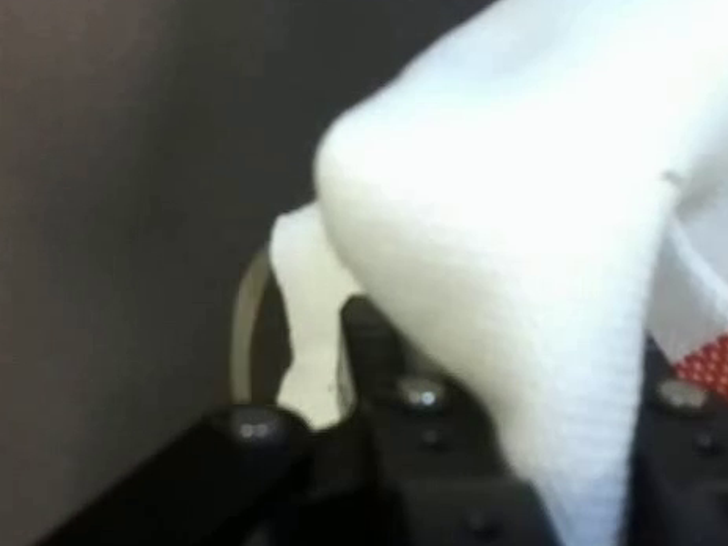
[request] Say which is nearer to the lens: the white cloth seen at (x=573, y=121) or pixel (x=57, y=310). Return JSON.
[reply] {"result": "white cloth seen at (x=573, y=121)"}
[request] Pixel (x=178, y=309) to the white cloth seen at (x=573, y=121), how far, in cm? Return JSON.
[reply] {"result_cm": 7.9}
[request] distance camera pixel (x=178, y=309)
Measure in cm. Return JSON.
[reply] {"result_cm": 18.6}
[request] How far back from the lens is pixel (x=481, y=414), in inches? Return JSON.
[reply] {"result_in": 5.0}
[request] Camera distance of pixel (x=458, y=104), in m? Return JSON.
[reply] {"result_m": 0.136}
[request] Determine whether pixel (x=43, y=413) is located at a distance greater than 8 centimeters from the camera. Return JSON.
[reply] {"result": true}
